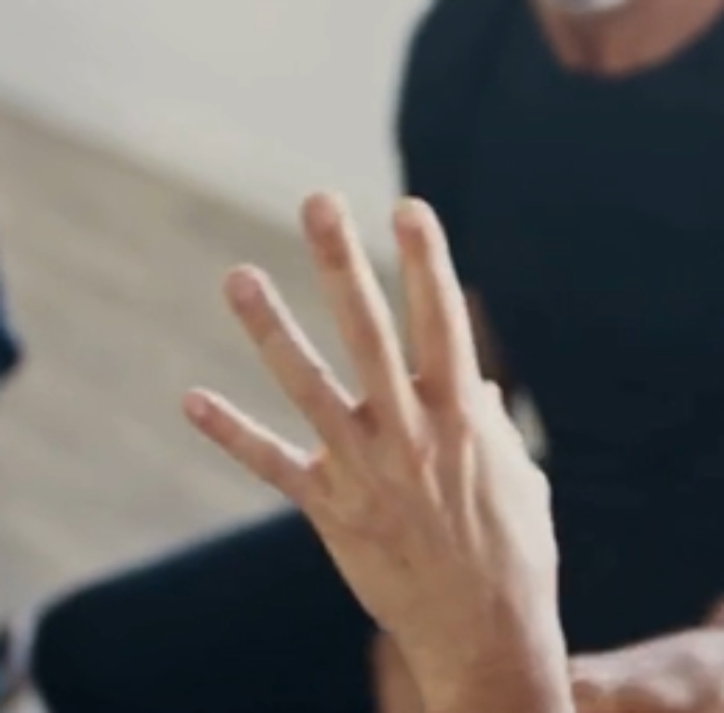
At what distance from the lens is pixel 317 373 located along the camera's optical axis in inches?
29.0

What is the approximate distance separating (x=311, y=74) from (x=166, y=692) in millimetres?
2076

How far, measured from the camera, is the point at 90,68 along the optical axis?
3831mm

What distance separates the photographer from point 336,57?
10.6 ft

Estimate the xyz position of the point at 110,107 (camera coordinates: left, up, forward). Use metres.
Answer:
(0.50, 0.50, 3.81)

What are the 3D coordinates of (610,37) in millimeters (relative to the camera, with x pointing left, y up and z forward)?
(-180, 230, 1336)

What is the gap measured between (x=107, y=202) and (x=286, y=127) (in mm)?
373

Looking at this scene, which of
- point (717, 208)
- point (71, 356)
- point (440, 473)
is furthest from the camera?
point (71, 356)

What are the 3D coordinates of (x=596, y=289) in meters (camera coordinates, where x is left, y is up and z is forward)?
(-0.17, 0.05, 1.31)

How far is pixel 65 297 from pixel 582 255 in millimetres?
1885

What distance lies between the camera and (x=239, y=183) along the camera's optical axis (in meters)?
3.51

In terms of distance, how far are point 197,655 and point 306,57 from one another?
2.08 m

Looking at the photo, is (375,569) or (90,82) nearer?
(375,569)

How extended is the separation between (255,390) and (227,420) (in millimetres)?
1893

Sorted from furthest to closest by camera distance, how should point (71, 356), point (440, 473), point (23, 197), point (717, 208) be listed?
point (23, 197) > point (71, 356) > point (717, 208) > point (440, 473)

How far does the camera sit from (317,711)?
138cm

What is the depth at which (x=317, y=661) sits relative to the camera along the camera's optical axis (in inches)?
53.7

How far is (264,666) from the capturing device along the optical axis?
4.48 ft

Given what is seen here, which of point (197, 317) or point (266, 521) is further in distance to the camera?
point (197, 317)

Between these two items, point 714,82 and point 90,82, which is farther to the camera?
point 90,82

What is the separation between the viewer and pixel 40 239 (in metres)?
3.33

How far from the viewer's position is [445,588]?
0.74 meters

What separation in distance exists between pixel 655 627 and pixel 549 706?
0.53 m
